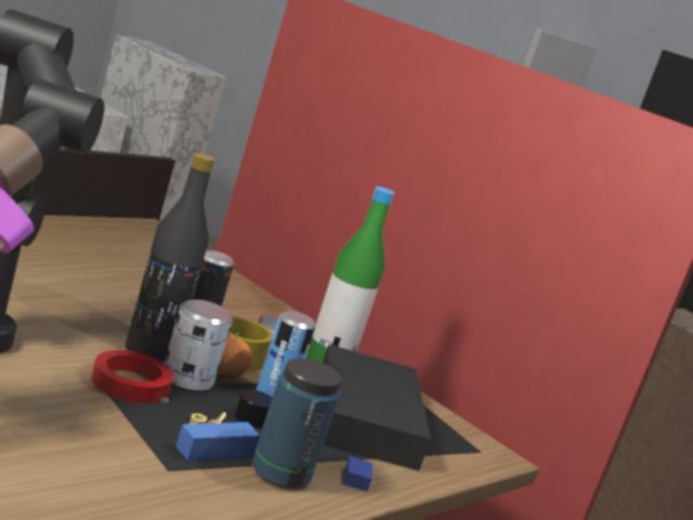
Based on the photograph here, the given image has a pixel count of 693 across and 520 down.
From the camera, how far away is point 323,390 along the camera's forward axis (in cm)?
124.2

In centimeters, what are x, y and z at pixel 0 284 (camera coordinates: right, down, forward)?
(-44.6, 3.1, 135.7)

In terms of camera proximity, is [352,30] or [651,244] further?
[352,30]

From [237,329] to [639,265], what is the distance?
0.649m

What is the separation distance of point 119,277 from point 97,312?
0.177m

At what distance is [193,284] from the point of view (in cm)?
149.7

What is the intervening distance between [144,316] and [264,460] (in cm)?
33.2

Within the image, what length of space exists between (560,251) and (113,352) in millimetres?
777

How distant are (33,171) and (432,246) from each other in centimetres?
96.9

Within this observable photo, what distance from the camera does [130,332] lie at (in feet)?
4.975

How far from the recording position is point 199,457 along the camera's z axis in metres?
1.278

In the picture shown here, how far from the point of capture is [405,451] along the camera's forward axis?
4.678ft

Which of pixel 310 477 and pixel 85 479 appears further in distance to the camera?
pixel 310 477

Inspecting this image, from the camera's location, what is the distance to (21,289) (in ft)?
5.273

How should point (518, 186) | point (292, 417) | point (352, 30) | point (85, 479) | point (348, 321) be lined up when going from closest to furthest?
point (85, 479) < point (292, 417) < point (348, 321) < point (518, 186) < point (352, 30)

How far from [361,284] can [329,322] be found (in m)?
0.081

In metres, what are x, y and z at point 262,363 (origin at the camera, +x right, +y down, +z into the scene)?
(-0.128, 0.157, 1.598)

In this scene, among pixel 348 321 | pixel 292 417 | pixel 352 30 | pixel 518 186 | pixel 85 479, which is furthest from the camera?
pixel 352 30

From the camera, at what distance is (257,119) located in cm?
226.9

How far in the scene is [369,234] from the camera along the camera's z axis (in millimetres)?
1627

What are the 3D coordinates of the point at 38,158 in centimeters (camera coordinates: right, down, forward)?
(-33.1, -10.9, 113.1)

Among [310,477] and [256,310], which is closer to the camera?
[310,477]

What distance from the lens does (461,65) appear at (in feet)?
6.281
